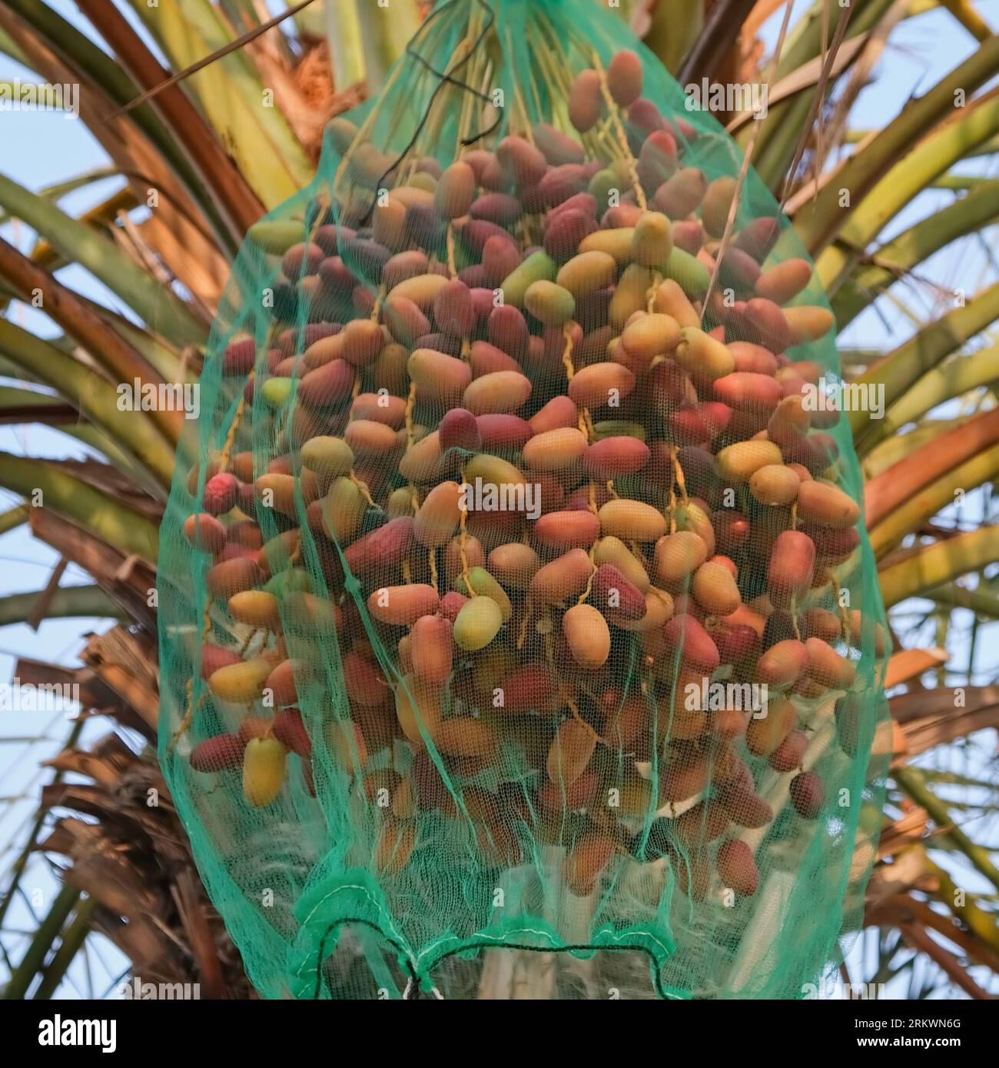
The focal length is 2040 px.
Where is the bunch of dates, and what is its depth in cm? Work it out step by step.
Pixel: (532, 507)
Opposite edges: (506, 134), (576, 891)
Span in pixels = √((576 − 506)² + (891 − 134)²) = 760 px
True span ≈ 46.0 cm
Depth = focal length × true span ÷ span in pixels = 2040 × 46.0 ÷ 760 = 123.5 cm
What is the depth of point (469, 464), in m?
1.203
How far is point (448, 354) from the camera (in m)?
1.238
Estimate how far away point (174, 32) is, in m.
1.598
